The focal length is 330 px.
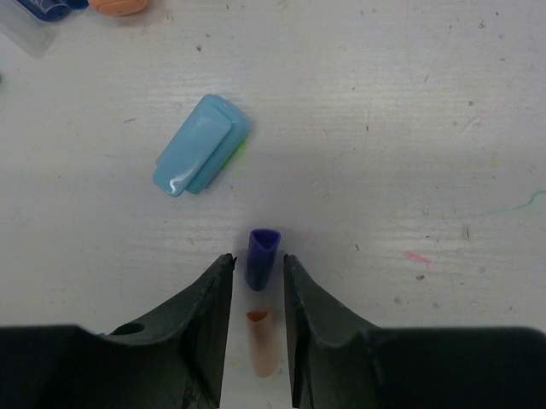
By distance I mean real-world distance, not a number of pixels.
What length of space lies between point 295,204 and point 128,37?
0.10m

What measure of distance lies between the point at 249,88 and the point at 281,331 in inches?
4.59

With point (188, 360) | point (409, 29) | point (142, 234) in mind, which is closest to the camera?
point (188, 360)

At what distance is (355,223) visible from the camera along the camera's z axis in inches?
6.00

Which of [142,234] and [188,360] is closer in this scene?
[188,360]

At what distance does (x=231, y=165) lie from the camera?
0.15m

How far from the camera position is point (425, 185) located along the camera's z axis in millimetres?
147

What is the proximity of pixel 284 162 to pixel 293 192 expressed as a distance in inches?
0.57

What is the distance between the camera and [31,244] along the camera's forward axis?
166mm

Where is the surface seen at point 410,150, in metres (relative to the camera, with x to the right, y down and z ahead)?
(0.058, -0.025, 0.145)

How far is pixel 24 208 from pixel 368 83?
0.17 metres

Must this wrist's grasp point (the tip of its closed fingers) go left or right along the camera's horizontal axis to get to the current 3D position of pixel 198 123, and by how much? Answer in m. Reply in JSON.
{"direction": "left", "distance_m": 0.024}

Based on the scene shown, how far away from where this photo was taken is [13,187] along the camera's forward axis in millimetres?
162

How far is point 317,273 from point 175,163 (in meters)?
0.08

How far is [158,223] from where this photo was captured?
0.522 feet

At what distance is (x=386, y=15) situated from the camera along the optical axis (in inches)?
5.37

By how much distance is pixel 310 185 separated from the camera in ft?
0.49

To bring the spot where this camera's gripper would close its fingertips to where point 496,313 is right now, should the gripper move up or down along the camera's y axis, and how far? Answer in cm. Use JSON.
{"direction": "down", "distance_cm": 2.5}

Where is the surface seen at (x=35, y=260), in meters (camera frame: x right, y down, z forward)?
(-0.124, 0.027, 0.167)

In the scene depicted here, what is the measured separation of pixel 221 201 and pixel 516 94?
135mm

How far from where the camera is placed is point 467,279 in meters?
0.15

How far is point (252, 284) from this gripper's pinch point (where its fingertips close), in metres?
0.01

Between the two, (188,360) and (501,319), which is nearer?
(188,360)

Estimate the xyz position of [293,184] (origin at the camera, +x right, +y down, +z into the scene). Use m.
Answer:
(0.007, -0.010, 0.151)

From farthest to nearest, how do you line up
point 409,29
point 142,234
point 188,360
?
point 142,234, point 409,29, point 188,360

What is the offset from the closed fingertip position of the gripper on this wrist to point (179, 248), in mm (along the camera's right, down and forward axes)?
(-40, -5, 12)
